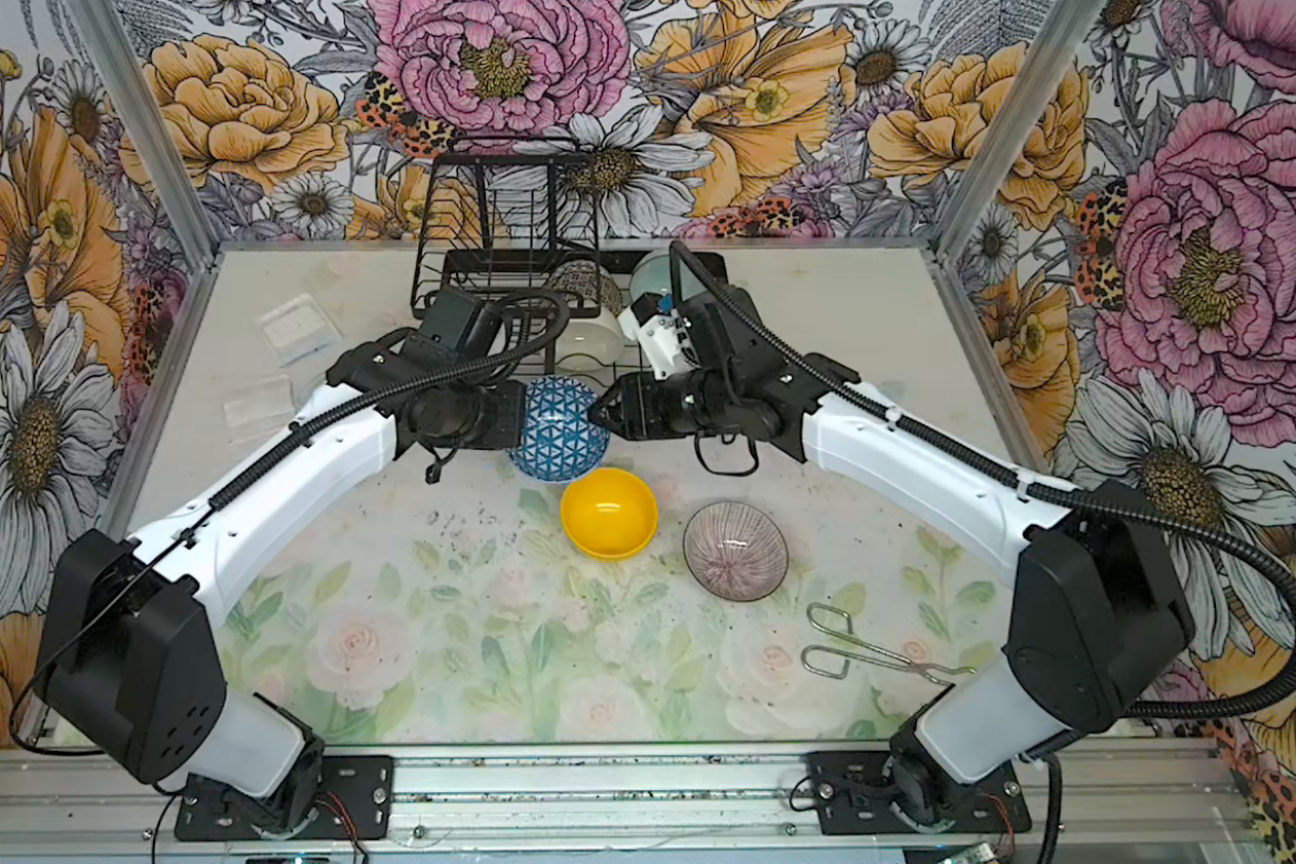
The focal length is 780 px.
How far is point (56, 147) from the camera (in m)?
0.91
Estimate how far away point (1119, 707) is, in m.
0.45
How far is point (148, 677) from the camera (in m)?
0.42
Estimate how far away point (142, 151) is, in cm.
108.7
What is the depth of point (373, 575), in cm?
89.8
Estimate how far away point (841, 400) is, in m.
0.58
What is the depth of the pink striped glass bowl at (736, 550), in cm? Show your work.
Real span ≈ 11.9 cm
Edge pixels: (682, 550), (789, 550)
Span in the image = 789 - 682 = 107 px
Distance from the camera = focal length × real span / span in the image = 780 × 11.9 / 107 = 86.7 cm
